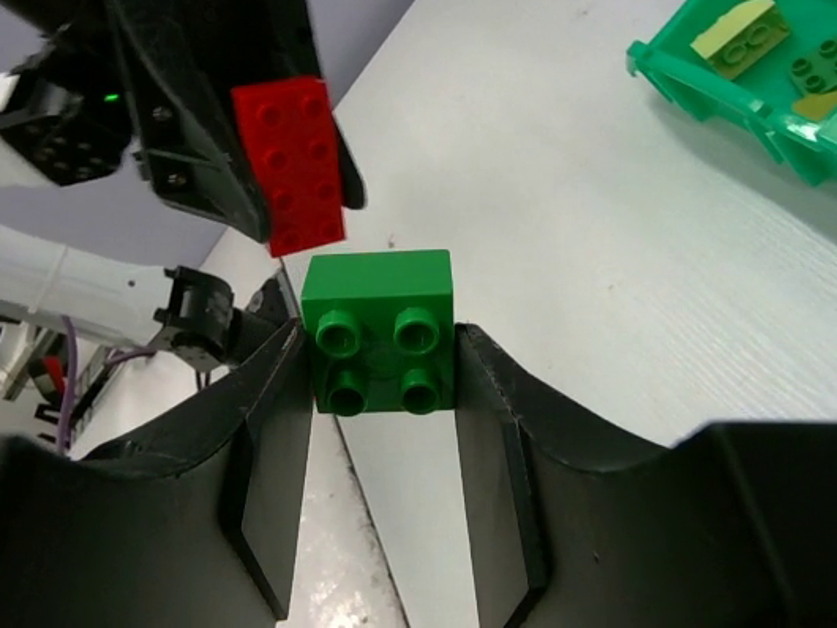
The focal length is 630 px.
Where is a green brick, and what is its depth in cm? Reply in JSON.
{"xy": [379, 313], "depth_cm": 13.0}
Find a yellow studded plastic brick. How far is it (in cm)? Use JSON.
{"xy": [752, 29], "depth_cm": 38.1}
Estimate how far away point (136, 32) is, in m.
0.234
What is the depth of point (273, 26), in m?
0.262
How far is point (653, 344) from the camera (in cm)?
37.9
